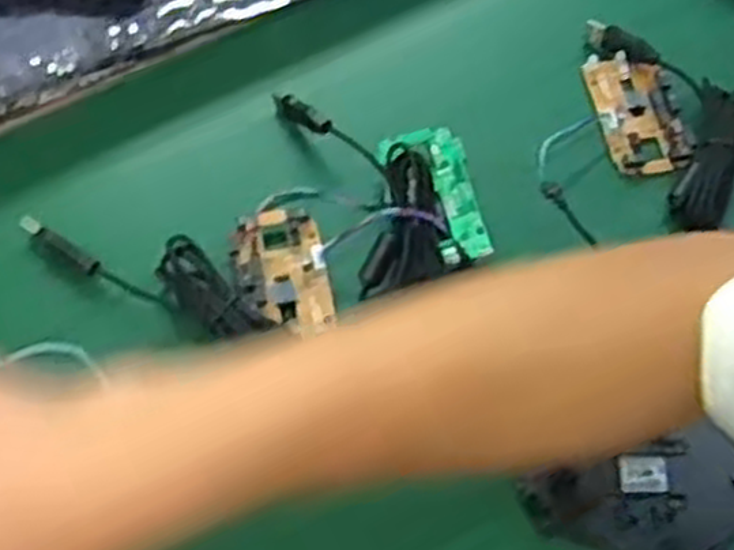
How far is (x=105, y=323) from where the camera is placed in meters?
0.541

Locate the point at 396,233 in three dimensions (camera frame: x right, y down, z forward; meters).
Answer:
(0.015, -0.021, 0.541)

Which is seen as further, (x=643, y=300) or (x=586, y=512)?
(x=586, y=512)

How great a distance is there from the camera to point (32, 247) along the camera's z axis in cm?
55.2

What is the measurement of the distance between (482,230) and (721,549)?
0.627 ft

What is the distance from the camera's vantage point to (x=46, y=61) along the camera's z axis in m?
0.599

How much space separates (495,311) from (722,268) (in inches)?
3.47

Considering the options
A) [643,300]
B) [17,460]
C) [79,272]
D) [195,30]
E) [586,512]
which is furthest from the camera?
[195,30]

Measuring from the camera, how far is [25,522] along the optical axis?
336mm

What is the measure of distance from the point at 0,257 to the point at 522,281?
11.68 inches

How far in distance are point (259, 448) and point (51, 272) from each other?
23.7cm

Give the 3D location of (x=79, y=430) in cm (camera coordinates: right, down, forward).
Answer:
(-9.1, 4.9, 34.4)

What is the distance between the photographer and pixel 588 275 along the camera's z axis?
0.380 meters

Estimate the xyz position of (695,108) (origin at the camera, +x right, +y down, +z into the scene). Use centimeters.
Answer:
(18.7, -9.5, 59.3)

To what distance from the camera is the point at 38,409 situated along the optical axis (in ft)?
1.133

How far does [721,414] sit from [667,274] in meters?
0.053

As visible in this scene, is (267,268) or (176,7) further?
(176,7)

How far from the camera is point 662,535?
49.0cm

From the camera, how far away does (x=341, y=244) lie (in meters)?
0.543

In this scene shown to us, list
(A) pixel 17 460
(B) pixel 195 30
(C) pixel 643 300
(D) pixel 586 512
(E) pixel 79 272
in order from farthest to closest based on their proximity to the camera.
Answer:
(B) pixel 195 30
(E) pixel 79 272
(D) pixel 586 512
(C) pixel 643 300
(A) pixel 17 460

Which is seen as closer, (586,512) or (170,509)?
(170,509)

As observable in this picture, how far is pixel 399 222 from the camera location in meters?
0.543

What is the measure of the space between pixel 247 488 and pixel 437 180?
0.257 meters
